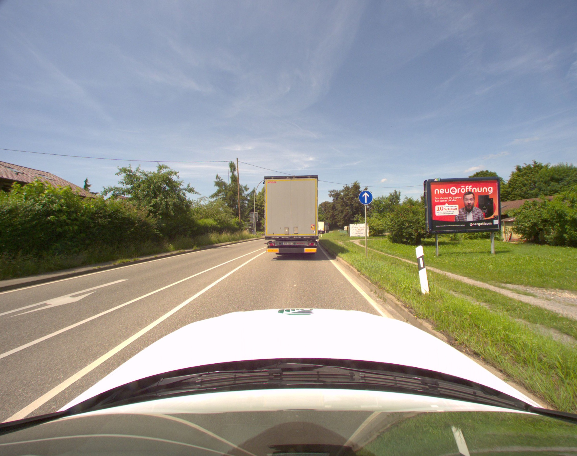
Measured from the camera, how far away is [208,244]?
19.5 meters

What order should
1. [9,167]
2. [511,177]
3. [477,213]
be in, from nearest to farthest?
[477,213] < [9,167] < [511,177]

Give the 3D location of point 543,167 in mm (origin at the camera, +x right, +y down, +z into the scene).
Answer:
(41908, -9642, 35989)

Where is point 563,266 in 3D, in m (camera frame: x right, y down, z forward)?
(10.16, 1.46, 8.08)

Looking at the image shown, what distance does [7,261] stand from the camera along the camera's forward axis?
22.6 feet

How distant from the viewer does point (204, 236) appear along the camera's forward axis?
19.9 metres

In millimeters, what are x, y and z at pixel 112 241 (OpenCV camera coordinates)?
(-9164, 761, 10964)

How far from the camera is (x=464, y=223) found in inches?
445

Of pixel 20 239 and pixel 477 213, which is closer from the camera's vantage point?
pixel 20 239

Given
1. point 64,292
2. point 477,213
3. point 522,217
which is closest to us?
point 64,292

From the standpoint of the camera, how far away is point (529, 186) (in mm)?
35918

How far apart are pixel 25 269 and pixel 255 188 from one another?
119 feet

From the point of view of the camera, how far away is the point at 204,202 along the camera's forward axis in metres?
26.9

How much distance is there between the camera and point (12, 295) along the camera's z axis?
5194 millimetres

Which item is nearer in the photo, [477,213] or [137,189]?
[477,213]

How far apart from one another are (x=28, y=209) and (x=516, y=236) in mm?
29633

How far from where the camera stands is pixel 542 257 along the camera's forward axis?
9563 millimetres

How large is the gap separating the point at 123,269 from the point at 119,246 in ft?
11.8

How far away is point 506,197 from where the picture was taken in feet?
128

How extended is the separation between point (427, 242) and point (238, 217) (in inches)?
1015

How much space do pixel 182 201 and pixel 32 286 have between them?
1111 cm

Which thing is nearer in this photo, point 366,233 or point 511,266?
point 511,266

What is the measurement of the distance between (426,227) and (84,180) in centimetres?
7302
